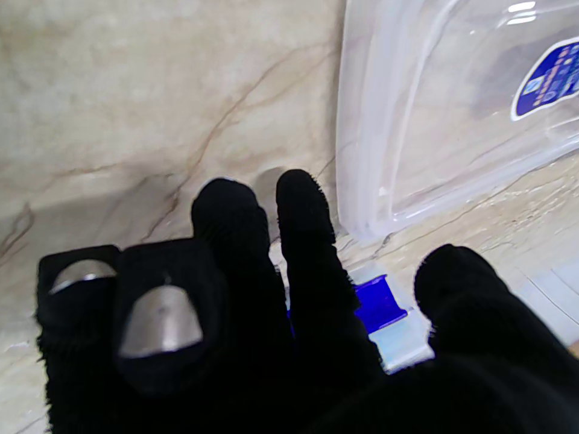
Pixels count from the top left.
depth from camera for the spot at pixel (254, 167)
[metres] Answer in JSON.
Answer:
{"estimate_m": 0.129}
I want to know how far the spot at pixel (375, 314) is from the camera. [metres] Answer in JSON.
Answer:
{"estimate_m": 0.202}
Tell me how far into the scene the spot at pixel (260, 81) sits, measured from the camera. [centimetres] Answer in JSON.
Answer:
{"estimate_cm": 10.3}
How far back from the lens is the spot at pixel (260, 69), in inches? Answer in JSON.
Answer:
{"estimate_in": 4.0}
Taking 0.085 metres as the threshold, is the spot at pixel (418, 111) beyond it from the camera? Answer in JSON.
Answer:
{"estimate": true}
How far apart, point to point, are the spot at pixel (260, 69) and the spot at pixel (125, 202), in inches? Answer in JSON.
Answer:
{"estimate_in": 2.5}
